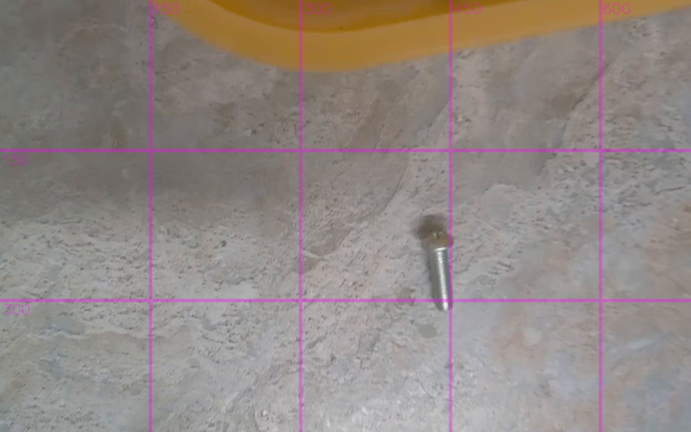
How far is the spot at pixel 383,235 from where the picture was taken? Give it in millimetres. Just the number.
162
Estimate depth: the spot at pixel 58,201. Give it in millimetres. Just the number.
151
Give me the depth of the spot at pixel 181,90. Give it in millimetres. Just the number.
149
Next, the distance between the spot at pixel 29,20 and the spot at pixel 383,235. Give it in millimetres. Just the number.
120
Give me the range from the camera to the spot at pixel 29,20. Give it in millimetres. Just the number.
142
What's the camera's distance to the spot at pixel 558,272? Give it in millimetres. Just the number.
169
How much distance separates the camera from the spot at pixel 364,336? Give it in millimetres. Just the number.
167
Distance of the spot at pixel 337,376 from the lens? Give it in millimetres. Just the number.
169
